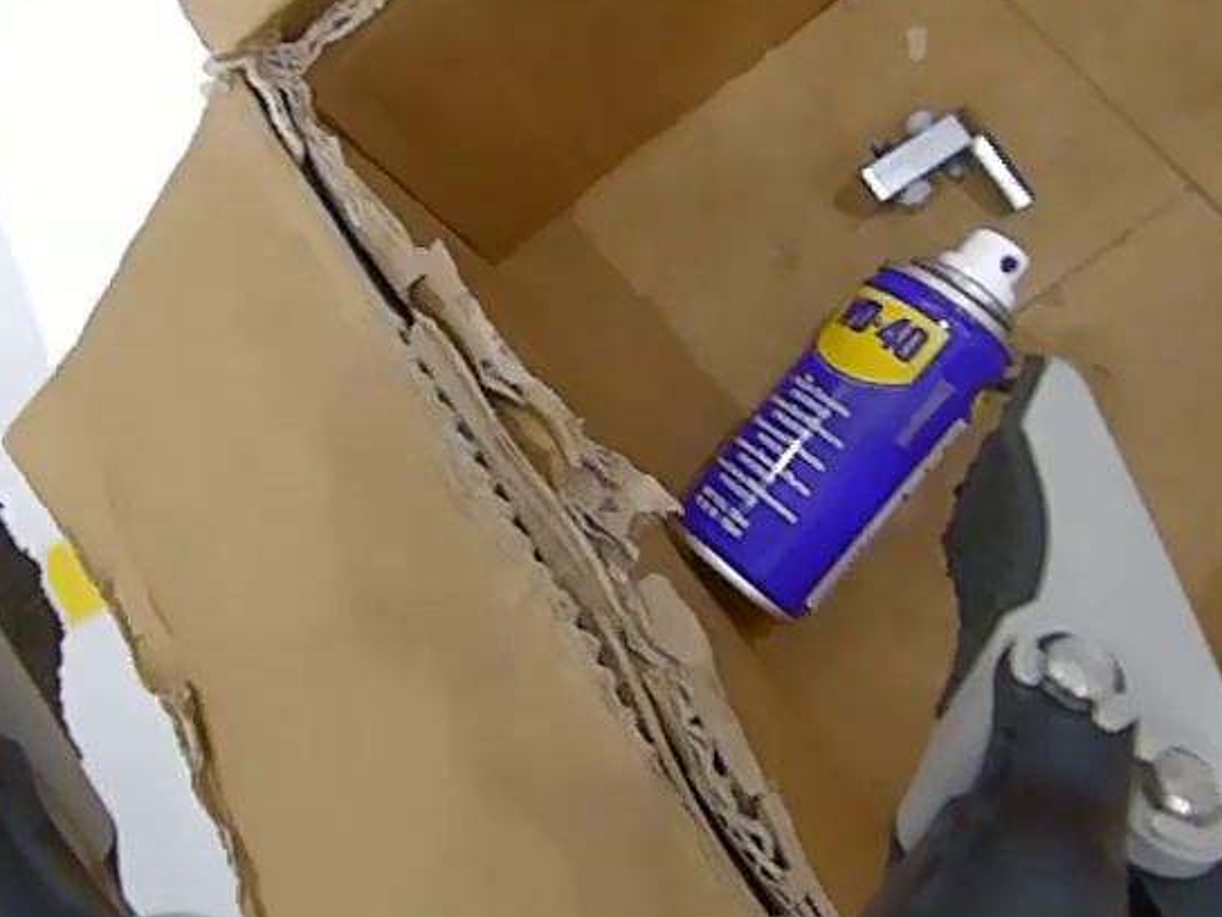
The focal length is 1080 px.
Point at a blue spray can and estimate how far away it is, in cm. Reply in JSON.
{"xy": [899, 369], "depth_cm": 26.9}
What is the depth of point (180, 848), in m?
1.059
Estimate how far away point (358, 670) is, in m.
0.207
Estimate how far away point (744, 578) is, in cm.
26.9
